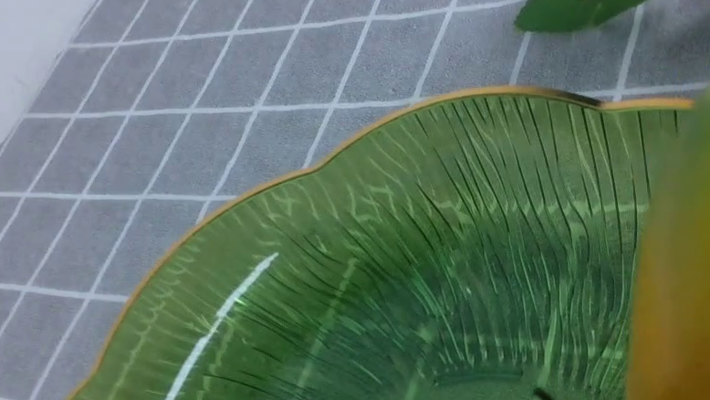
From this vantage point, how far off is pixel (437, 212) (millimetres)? 274 millimetres
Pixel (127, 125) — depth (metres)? 0.458 metres
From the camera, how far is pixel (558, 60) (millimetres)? 338 millimetres
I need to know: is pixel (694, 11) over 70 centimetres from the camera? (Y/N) N
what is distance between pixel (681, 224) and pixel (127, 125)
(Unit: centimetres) 40.0 centimetres
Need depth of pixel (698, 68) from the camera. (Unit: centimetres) 29.9 centimetres
